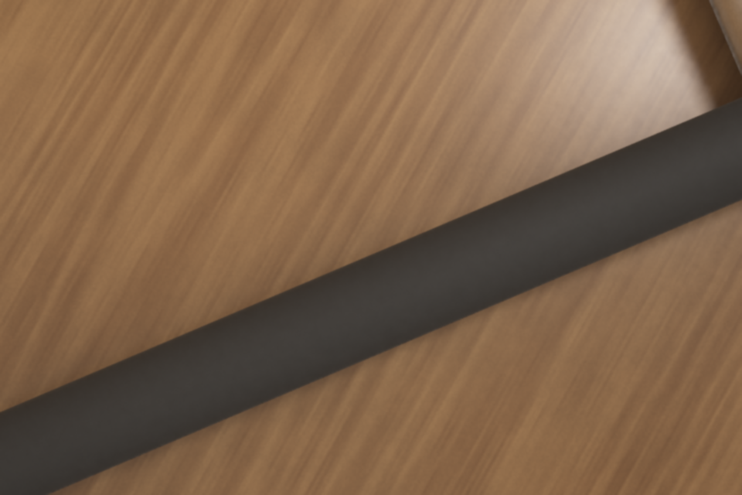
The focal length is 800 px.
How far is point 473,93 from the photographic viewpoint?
0.739 feet

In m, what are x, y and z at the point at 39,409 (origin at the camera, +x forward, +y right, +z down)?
(0.203, -0.084, 0.041)

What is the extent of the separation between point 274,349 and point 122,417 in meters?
0.041

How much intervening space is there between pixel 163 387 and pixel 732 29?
0.174 m

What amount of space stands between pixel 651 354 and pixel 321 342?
9.5cm

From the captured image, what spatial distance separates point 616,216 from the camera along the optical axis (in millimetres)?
199

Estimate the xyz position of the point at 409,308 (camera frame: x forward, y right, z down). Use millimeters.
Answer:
(199, 10, 15)

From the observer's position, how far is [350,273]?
20.5cm

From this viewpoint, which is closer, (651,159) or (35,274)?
(651,159)

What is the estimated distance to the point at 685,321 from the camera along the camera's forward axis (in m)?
0.224

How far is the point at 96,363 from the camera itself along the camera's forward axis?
225mm

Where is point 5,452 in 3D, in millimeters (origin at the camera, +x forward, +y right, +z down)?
(199, -91, 51)

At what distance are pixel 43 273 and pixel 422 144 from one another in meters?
0.113

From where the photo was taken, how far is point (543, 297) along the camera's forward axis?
0.225 meters

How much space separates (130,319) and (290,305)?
0.172 ft

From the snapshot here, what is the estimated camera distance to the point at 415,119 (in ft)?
0.739

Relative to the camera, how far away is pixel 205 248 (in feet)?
0.738

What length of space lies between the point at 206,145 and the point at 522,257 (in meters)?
0.093

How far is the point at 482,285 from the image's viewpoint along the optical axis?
0.201 metres

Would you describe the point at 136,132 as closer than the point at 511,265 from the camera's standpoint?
No

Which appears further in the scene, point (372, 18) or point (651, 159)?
point (372, 18)
